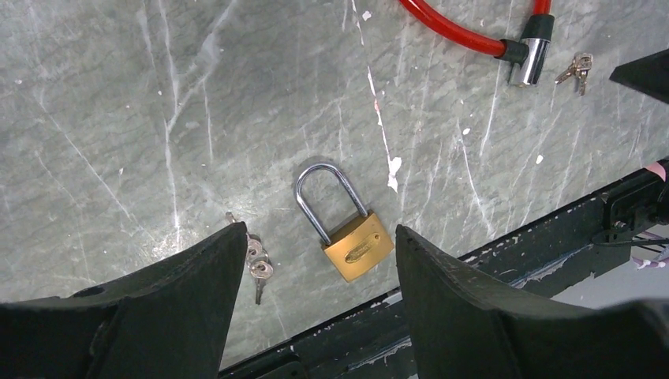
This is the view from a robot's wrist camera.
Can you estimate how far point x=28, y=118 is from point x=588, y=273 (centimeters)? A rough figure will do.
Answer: Around 60 cm.
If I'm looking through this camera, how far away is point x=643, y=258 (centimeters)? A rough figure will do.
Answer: It's roughly 47 cm from the lens.
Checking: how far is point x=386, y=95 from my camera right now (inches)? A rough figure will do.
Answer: That's 11 in.
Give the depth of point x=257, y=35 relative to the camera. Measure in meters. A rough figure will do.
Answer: Depth: 0.24 m.
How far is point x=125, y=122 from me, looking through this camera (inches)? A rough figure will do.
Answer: 9 in.
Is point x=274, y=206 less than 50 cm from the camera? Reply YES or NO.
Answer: YES
